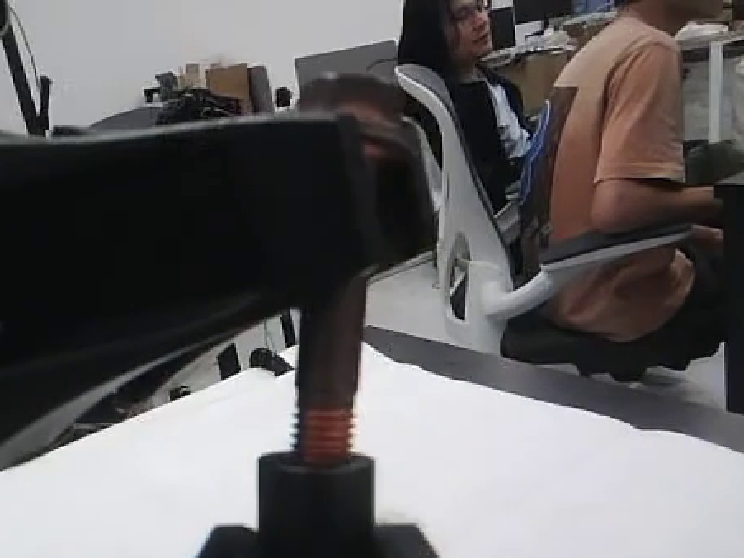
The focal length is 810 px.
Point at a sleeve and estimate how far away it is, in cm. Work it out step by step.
Pixel: (640, 144)
Edges: (640, 47), (640, 179)
Size in the image = 179 − 47 = 132 px
Real size ≈ 21.5 cm
Depth = focal length × real size / size in the image = 810 × 21.5 / 132 = 131.9 cm
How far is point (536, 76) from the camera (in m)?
3.189
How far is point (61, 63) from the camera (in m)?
3.747
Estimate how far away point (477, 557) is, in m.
0.497
